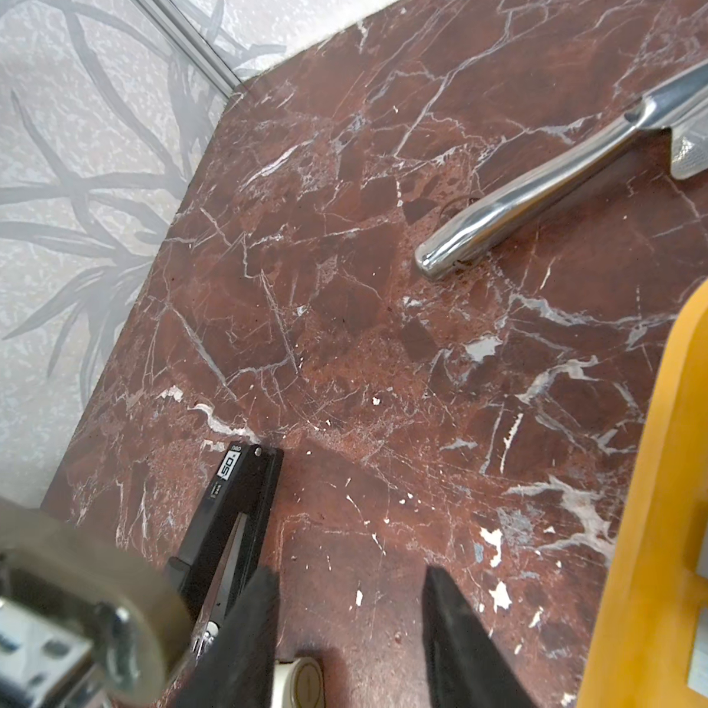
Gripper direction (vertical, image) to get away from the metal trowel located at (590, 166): down.
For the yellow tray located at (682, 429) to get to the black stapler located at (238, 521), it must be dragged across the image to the left.
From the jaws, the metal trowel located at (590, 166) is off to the right as seen in the photo.
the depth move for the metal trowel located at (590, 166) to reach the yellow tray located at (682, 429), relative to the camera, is closer
